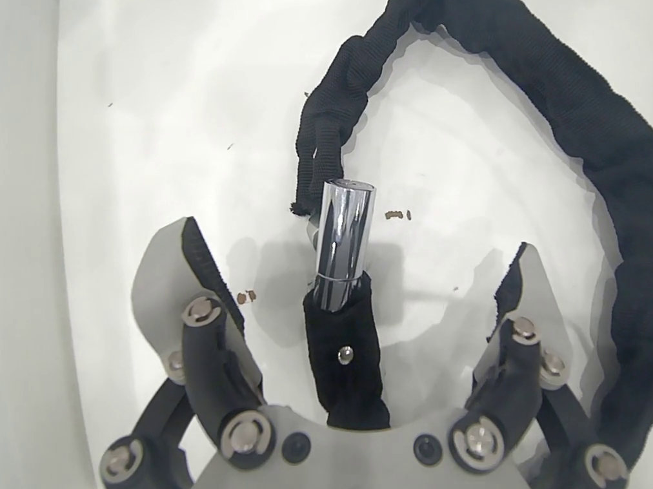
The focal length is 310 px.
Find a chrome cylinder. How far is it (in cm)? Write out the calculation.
Location: (343, 243)
Opposite edges: (316, 242), (366, 249)
Apparent size = √((366 - 316)² + (249 - 242)²) = 50 px
Real size ≈ 1.9 cm
Depth = focal length · real size / apparent size = 310 · 1.9 / 50 = 11.8 cm
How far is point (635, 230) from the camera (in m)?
0.123
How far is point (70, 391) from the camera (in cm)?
13.9
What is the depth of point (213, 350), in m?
0.072
